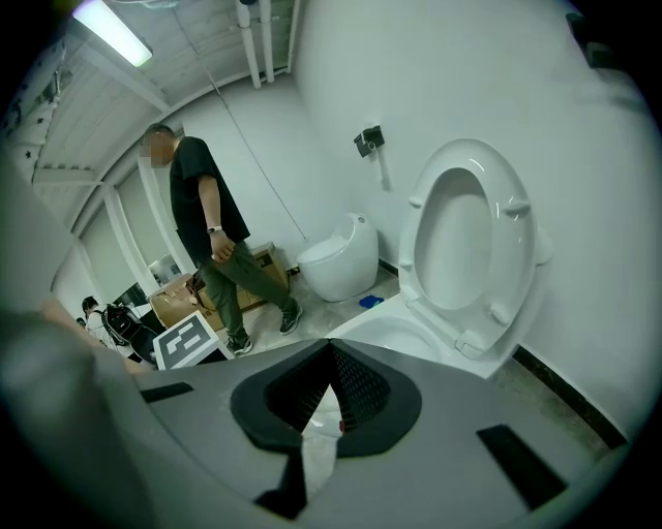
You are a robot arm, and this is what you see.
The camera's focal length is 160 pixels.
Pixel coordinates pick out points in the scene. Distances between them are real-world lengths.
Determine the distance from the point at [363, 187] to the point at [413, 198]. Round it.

92 centimeters.

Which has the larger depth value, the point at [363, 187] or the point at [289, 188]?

The point at [289, 188].

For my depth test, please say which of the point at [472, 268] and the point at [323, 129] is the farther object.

The point at [323, 129].

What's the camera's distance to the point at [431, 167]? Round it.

30 centimeters.

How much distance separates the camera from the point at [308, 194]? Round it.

182 centimeters.

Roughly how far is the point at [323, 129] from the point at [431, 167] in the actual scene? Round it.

159 centimeters.

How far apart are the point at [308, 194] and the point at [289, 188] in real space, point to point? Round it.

25 centimeters.

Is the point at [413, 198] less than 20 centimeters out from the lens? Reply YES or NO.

NO.

